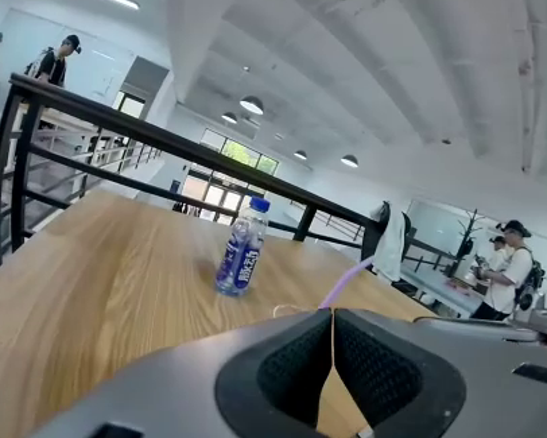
**Question:** Camera-wise, the bottle at pixel (x=240, y=247) or the spot at pixel (x=454, y=62), which is closer?
**Answer:** bottle at pixel (x=240, y=247)

**Question:** Based on this photo, what's the distance between the bottle at pixel (x=240, y=247) and the spot at pixel (x=487, y=57) (centimetres)?
**Answer:** 370

**Question:** What's the depth to the spot at pixel (x=186, y=325) (centimetres)?
**Answer:** 31

